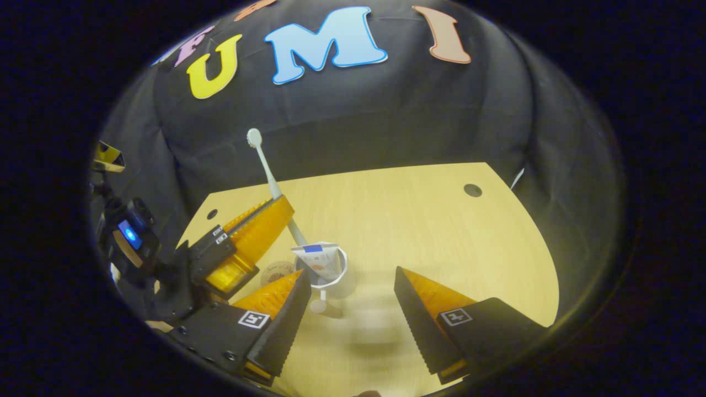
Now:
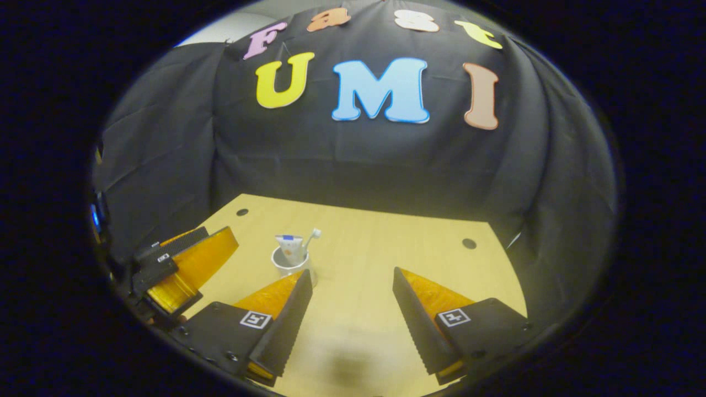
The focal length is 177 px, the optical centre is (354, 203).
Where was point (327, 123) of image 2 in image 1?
[270, 91]
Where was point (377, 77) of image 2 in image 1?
[315, 31]
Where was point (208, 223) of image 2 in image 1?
[186, 237]
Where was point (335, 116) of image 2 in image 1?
[277, 80]
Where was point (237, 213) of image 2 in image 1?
[208, 216]
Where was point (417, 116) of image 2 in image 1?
[372, 56]
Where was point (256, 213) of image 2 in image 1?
[225, 210]
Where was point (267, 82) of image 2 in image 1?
[199, 75]
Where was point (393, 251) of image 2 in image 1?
[383, 213]
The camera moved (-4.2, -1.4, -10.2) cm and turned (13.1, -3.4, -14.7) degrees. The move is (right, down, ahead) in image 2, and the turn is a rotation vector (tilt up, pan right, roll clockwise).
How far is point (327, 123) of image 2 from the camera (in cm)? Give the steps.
Same point in image 1: (270, 91)
Lens distortion: too large to triangulate
Estimated depth ≈ 63.1 cm
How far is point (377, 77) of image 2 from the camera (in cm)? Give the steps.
Same point in image 1: (315, 31)
Lens distortion: too large to triangulate
Estimated depth ≈ 49.6 cm
